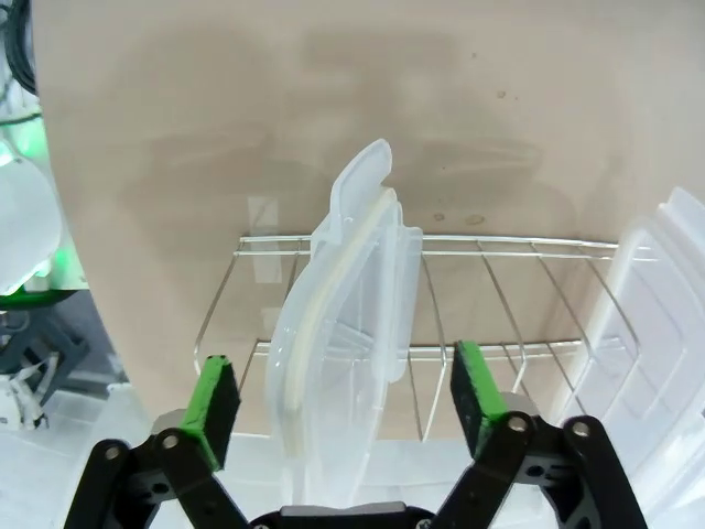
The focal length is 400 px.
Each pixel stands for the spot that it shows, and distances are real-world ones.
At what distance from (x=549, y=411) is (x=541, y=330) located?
0.112m

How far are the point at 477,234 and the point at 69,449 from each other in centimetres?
185.8

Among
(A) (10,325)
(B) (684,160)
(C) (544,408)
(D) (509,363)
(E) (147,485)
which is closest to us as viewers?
(E) (147,485)

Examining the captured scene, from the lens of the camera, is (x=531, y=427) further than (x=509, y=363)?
No

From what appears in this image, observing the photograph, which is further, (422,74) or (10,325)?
(10,325)

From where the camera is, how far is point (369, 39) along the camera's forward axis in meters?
0.183

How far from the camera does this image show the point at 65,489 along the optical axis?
3.638 feet

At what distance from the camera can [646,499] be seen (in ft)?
0.403

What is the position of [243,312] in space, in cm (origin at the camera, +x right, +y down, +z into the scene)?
(-7.6, 2.9, 27.4)

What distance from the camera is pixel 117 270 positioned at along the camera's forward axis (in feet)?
0.851

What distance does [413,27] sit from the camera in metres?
0.179

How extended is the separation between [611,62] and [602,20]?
1.04 inches

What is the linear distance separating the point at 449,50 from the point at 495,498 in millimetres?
201

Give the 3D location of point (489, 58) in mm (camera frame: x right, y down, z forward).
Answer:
(74, -114, 185)

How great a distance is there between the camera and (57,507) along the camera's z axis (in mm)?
1020

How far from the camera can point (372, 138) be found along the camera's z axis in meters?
0.211

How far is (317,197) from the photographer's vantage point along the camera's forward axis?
230 millimetres
